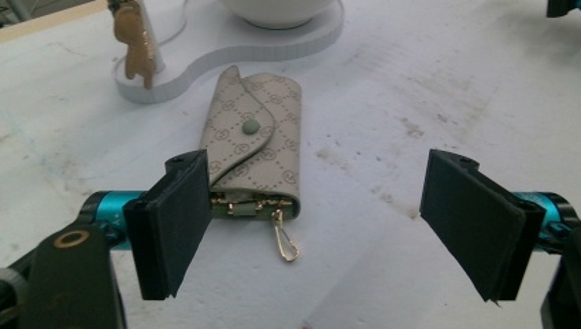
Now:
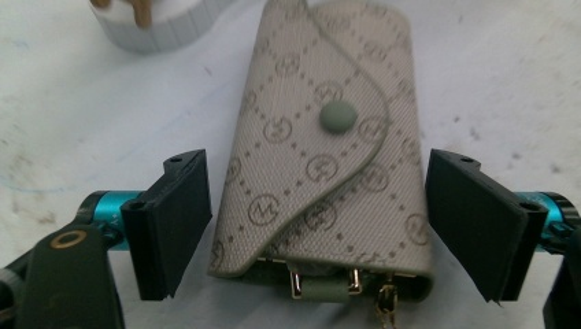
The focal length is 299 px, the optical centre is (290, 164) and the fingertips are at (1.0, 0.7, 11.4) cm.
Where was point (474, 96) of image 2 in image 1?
[339, 124]
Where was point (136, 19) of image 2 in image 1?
[144, 84]
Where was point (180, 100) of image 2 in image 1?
[167, 129]
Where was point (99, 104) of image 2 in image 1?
[116, 132]
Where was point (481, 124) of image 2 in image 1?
[341, 138]
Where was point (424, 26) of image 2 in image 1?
[315, 88]
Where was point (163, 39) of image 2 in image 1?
[158, 95]
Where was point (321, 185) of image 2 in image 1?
[240, 155]
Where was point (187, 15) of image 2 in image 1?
[173, 82]
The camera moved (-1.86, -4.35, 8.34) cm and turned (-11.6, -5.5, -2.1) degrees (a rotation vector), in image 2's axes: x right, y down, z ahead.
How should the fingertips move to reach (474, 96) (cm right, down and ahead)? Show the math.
Match in image 1: (339, 124)
Lens distortion: small
With the camera's turn undone = (339, 124) rotated by (11.6, 5.5, 2.1) degrees = (375, 61)
Disparity in x = 375 - 474 = -99 px
Pixels from centre = 375 - 290 = 85 px
Depth = (focal length * move right - pixels from centre * move ahead) / disparity = (299 * (-1.86) - 85 * 8.34) / (-99) = (-556.14 - 708.9) / (-99) = -1265.04 / (-99) = 12.8 cm
Right of the camera = (x - centre x) * depth / focal length = (474 - 290) * 12.8 / 299 = 7.9 cm
Down from the camera = (y - centre y) * depth / focal length = (96 - 164) * 12.8 / 299 = -2.9 cm
Offset = (right, down, depth) - fingertips = (7.9, -2.9, 12.8) - (1.0, 0.7, 11.4) = (6.9, -3.6, 1.4) cm
Is that point where the fingertips would close? no
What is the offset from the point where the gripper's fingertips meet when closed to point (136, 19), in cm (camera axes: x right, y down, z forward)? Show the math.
Match in image 1: (144, 84)
Lens distortion: small
With the camera's turn undone = (144, 84) rotated by (11.6, 5.5, 2.1) degrees = (172, 14)
Disparity in x = 172 - 136 = 36 px
Pixels from centre = 172 - 290 = -118 px
Depth = (focal length * move right - pixels from centre * move ahead) / disparity = (299 * (-1.86) - (-118) * 8.34) / 36 = (-556.14 - (-984.12)) / 36 = 427.98 / 36 = 11.9 cm
Right of the camera = (x - centre x) * depth / focal length = (136 - 290) * 11.9 / 299 = -6.1 cm
Down from the camera = (y - centre y) * depth / focal length = (19 - 164) * 11.9 / 299 = -5.8 cm
Offset = (right, down, depth) - fingertips = (-6.1, -5.8, 11.9) - (1.0, 0.7, 11.4) = (-7.1, -6.5, 0.5) cm
Is that point where the fingertips would close? no
